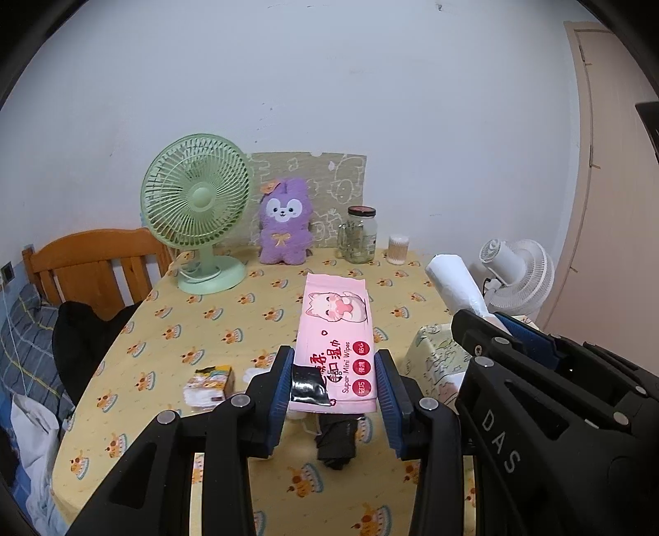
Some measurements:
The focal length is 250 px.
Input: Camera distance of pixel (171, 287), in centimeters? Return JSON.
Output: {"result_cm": 50.5}
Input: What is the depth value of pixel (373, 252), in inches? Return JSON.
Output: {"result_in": 26.0}
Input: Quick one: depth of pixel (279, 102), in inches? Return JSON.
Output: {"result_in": 20.7}
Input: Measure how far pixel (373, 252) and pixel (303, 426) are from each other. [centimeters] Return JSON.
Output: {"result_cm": 49.5}
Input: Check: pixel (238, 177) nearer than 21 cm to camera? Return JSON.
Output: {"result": false}
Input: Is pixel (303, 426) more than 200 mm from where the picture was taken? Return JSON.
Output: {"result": true}
